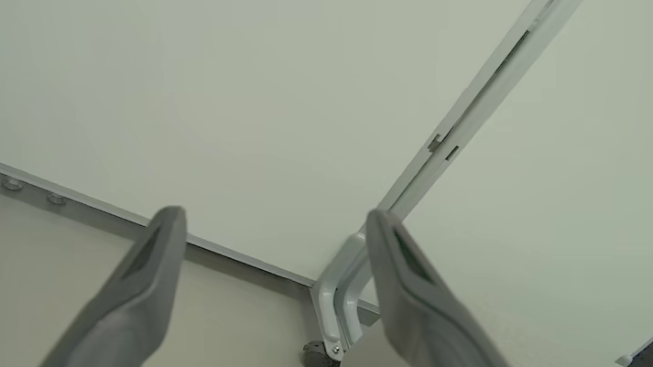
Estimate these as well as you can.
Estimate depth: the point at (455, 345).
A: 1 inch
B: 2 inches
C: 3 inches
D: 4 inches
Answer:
C
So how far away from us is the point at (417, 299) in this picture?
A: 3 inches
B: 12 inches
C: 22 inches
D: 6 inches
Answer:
A
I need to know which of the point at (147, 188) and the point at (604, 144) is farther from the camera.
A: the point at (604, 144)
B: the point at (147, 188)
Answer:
A
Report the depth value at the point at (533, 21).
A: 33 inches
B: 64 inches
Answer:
A
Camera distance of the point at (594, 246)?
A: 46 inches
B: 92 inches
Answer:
A
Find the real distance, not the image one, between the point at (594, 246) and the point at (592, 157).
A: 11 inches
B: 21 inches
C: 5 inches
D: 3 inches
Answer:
A
